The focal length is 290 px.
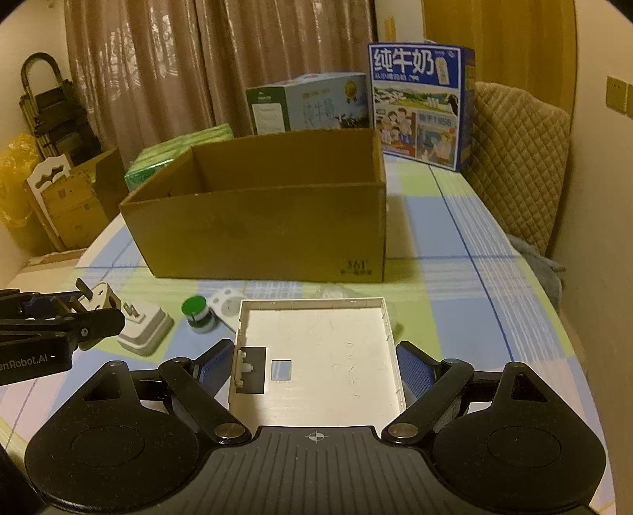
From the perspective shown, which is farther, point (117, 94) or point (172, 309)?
point (117, 94)

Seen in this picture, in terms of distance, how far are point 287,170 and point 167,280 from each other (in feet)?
0.869

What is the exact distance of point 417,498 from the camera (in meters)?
0.038

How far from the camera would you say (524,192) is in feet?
2.146

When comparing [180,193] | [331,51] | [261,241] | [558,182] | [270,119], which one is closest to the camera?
[261,241]

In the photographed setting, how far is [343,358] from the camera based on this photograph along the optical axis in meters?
0.139

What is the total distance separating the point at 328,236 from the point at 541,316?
26.8cm

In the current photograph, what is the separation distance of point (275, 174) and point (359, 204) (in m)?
0.262

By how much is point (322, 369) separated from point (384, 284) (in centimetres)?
22.6

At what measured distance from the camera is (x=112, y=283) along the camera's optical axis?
40.6 cm

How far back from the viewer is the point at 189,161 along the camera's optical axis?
46.5 cm

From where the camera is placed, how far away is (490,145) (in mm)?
596

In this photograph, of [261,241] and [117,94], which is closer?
[261,241]

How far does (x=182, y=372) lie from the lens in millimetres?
83

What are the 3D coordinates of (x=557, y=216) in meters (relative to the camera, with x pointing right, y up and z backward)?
(0.797, 0.191, -0.725)

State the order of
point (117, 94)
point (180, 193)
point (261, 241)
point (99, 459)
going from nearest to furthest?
1. point (99, 459)
2. point (261, 241)
3. point (180, 193)
4. point (117, 94)

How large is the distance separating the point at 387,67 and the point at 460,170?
0.279 meters

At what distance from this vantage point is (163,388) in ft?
0.262

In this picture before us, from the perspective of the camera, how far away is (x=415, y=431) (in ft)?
0.186

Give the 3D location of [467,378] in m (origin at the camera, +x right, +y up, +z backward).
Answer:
(0.046, -0.032, -0.077)

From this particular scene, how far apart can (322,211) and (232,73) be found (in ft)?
4.684

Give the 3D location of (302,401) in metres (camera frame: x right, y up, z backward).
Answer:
(-0.006, -0.057, -0.124)

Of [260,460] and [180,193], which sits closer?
[260,460]
